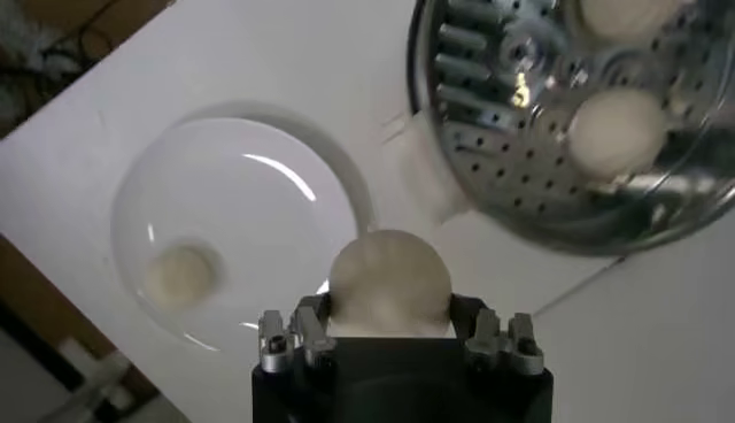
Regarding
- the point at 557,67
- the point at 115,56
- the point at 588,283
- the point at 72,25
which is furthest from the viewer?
the point at 72,25

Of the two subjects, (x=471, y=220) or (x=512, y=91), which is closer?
(x=512, y=91)

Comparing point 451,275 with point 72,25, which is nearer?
point 451,275

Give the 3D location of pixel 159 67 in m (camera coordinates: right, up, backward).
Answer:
(-0.254, 0.174, -0.445)

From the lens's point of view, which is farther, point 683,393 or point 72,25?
point 72,25

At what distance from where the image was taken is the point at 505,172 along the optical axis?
34.8 centimetres

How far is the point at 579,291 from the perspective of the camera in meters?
0.538

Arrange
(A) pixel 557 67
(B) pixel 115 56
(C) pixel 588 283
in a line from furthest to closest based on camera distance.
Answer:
1. (C) pixel 588 283
2. (B) pixel 115 56
3. (A) pixel 557 67

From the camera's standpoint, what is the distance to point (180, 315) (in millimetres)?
519

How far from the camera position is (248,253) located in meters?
0.505

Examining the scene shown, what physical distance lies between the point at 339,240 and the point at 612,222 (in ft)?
1.011

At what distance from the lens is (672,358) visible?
57.1 cm

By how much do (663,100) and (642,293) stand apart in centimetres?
33.2

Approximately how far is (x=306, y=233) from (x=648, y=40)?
1.350ft

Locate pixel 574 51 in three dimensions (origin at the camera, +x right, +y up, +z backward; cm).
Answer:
(17.7, 14.1, -32.4)

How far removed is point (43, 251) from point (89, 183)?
0.117 meters

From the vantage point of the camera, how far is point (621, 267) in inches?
20.95

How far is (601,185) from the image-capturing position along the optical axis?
351mm

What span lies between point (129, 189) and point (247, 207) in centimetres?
14.9

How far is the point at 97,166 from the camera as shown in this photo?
0.469 m

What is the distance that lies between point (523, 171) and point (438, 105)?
101 mm

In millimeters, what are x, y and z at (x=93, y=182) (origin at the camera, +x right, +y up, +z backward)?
(-354, 39, -474)

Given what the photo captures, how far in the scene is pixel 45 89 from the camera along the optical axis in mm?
1109
